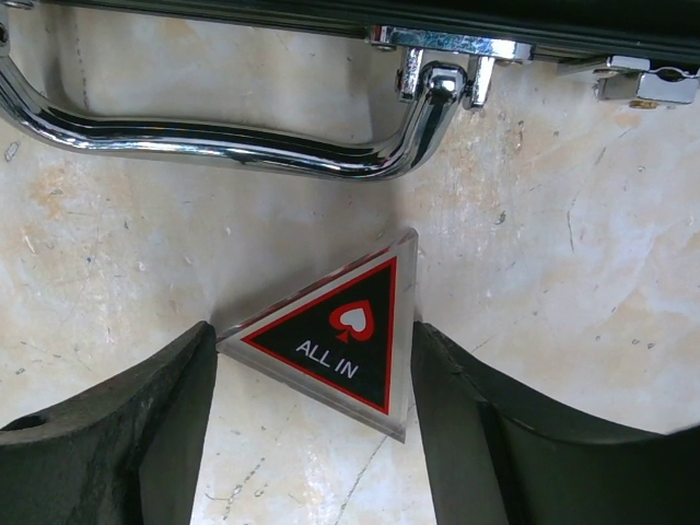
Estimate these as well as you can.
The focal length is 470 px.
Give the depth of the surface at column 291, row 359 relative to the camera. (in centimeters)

14.4

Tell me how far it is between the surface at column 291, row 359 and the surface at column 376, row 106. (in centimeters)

7.8

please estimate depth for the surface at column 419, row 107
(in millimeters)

106

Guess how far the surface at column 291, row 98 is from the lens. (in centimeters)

13.0

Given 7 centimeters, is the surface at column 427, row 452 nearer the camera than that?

no

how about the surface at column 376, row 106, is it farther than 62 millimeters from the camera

yes

